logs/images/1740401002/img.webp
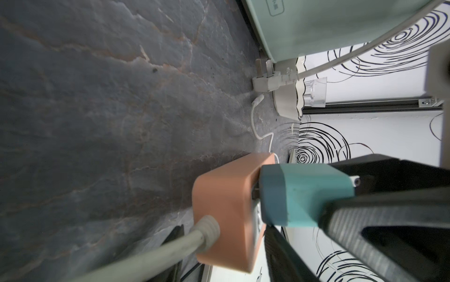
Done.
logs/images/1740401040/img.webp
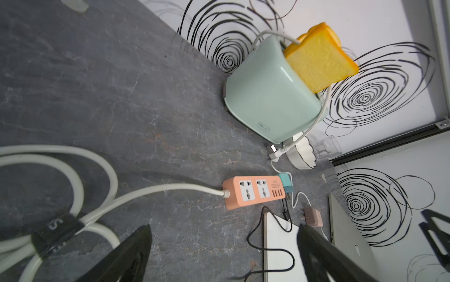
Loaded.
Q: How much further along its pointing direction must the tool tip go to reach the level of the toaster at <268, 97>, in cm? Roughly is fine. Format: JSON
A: {"result_cm": 28}
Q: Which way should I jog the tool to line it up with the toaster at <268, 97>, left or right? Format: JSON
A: {"result": "right"}
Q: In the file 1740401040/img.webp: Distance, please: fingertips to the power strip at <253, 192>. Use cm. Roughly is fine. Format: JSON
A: {"result_cm": 21}
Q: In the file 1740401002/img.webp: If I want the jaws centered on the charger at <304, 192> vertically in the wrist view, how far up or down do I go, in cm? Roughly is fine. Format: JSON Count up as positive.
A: {"up_cm": 3}
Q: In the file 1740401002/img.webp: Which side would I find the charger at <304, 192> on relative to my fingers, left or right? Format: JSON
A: {"result": "right"}
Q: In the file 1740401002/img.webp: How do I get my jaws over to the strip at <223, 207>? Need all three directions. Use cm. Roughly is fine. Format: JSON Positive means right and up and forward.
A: {"right_cm": 0, "up_cm": 2, "forward_cm": 0}
